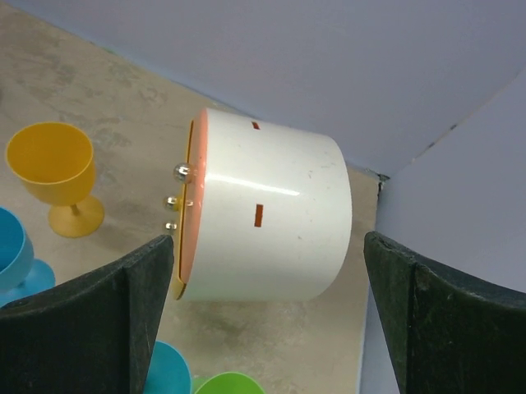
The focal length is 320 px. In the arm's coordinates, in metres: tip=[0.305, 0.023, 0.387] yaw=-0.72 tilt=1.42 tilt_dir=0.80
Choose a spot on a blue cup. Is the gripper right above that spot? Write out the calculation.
Blue cup: at (168, 373)
Going straight down, the gripper lands at: (182, 336)
Offset right in the picture ≈ -0.020 m
Offset up in the picture ≈ -0.050 m
Picture right, in the arm's axes = (cos(yaw), sin(yaw)) = (cos(-0.72), sin(-0.72)) = (0.752, -0.659)
Picture up, in the arm's axes = (-sin(yaw), cos(yaw)) = (0.659, 0.752)
Move = offset right · picture right + offset up · picture up = -0.020 · (0.752, -0.659) + (-0.050) · (0.659, 0.752) = (-0.048, -0.024) m
New position = tip + move = (0.305, 0.023) + (-0.048, -0.024) = (0.257, -0.001) m
Distance to move = √((-0.048)² + (-0.024)²) = 0.054 m
Lined up (within 0.02 m)? 0.054 ≥ 0.02, so no
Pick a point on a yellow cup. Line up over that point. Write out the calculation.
Yellow cup: at (50, 153)
Going straight down, the gripper lands at: (182, 336)
Offset right in the picture ≈ -0.197 m
Offset up in the picture ≈ 0.188 m
Picture right, in the arm's axes = (cos(yaw), sin(yaw)) = (cos(-0.72), sin(-0.72)) = (0.752, -0.659)
Picture up, in the arm's axes = (-sin(yaw), cos(yaw)) = (0.659, 0.752)
Move = offset right · picture right + offset up · picture up = -0.197 · (0.752, -0.659) + 0.188 · (0.659, 0.752) = (-0.024, 0.271) m
New position = tip + move = (0.305, 0.023) + (-0.024, 0.271) = (0.281, 0.294) m
Distance to move = √((-0.024)² + 0.271²) = 0.272 m
Lined up before the move (within 0.02 m)? 0.272 ≥ 0.02, so no
